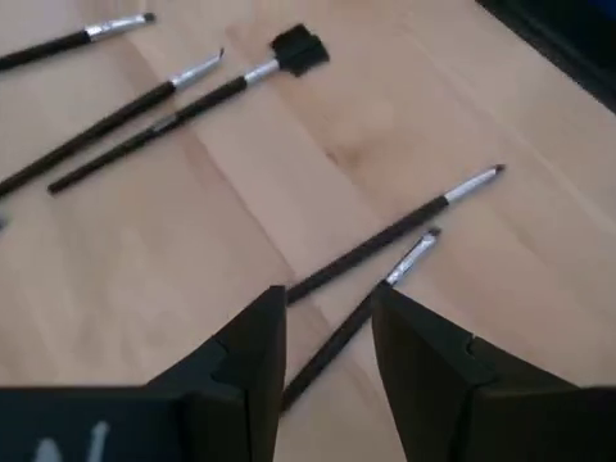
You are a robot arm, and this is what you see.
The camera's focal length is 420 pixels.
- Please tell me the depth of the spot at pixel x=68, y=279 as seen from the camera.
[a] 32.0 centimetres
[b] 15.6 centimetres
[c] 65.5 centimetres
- b
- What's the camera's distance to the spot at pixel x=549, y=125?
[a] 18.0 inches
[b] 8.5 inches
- b
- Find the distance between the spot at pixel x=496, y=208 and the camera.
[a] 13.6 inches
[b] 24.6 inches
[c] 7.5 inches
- c
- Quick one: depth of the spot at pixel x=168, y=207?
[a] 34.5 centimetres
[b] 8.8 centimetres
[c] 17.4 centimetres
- c
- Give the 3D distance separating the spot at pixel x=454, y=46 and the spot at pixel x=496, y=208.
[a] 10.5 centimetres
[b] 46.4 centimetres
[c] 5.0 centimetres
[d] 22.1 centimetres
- a
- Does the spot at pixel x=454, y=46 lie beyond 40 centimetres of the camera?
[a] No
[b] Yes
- a
